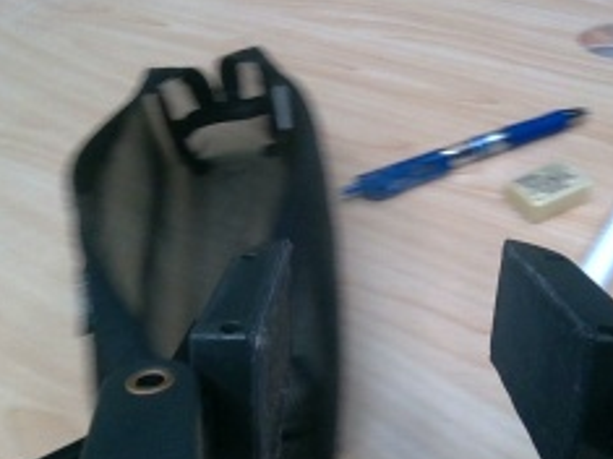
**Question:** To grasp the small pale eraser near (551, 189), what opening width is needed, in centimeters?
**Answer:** My estimate is 2.3 centimeters.

